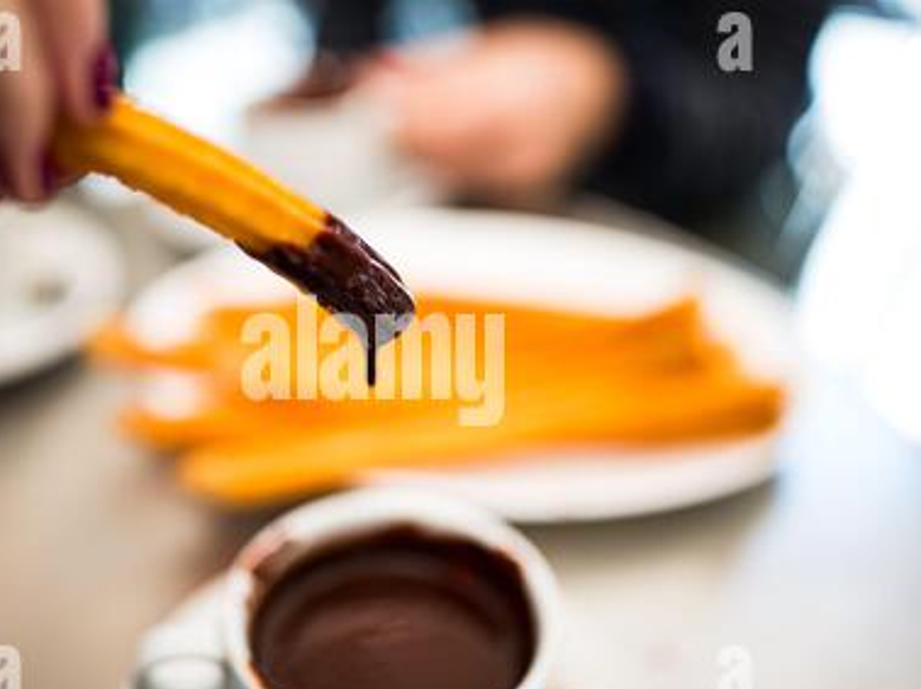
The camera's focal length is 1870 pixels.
Q1. For the white plate near (554, 283) and the white cup near (291, 546), which is farther from the camera?
A1. white plate

Q2. For the cup of hot chocolate near (376, 622) and the spot at pixel (815, 575), which is farther from the camera?
A2. spot at pixel (815, 575)

Q3. For the spot at pixel (366, 178) and the spot at pixel (393, 522), which is farther from the camera?
A3. spot at pixel (366, 178)

